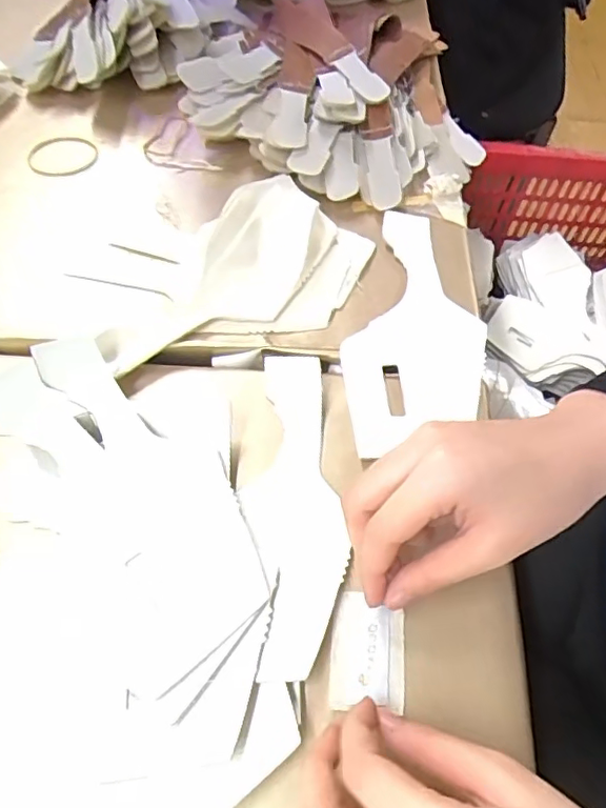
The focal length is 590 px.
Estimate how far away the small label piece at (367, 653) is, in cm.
29.4
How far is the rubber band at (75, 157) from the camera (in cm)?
45.5
